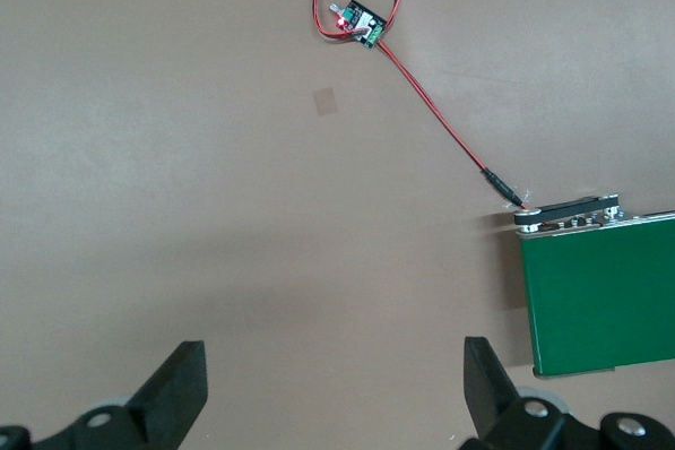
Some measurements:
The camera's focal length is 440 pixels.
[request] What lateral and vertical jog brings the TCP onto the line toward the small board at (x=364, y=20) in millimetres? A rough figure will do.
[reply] 9 to the right, 216 up
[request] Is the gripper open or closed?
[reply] Open
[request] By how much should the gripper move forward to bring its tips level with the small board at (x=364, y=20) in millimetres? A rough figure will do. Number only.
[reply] 349
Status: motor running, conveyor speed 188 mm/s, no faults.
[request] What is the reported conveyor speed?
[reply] 188 mm/s
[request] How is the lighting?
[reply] The lighting is soft and somewhat dim, with faint shadows on the surface.
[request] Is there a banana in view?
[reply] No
